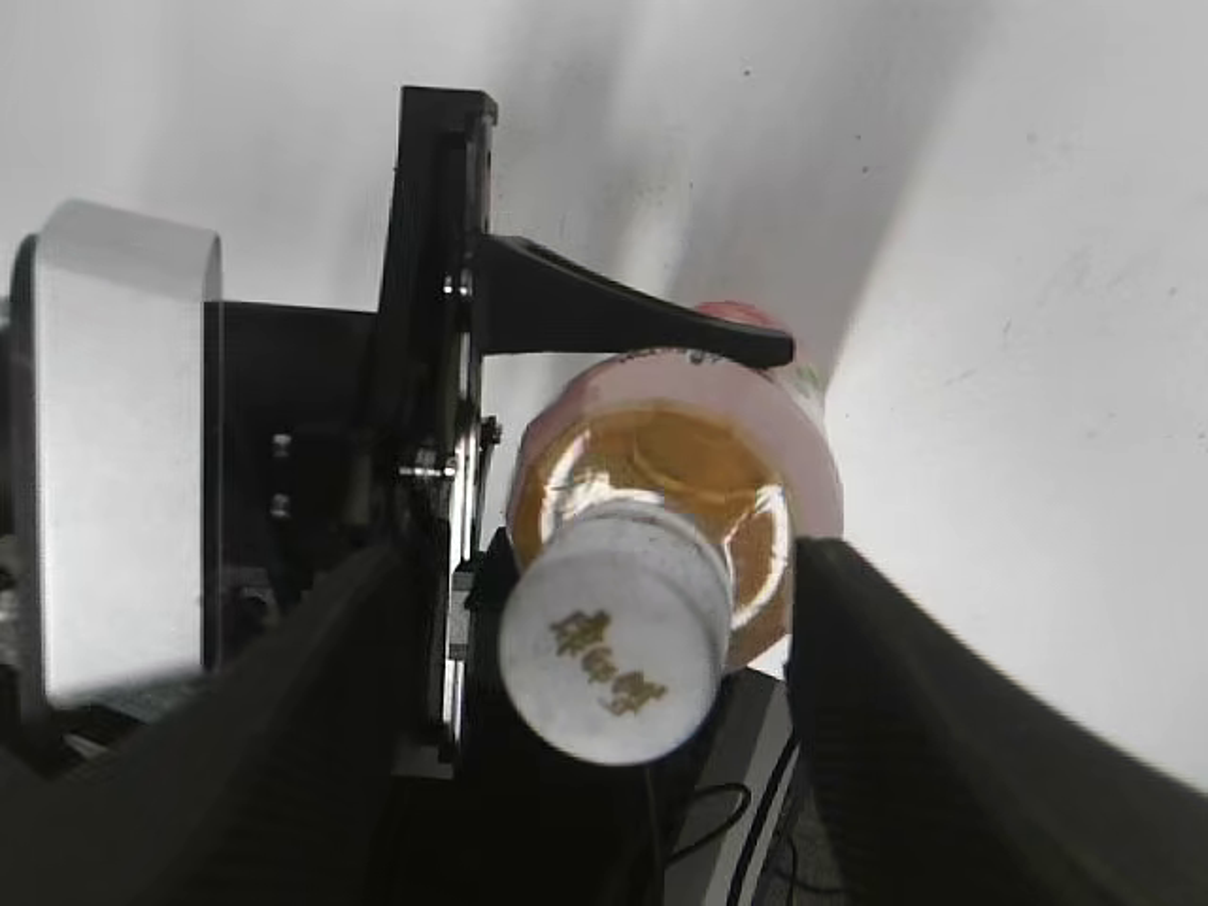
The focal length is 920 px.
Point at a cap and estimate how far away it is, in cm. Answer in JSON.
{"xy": [616, 638], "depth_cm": 11.1}
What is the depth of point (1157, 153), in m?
0.267
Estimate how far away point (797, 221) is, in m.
0.292
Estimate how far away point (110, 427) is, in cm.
12.6
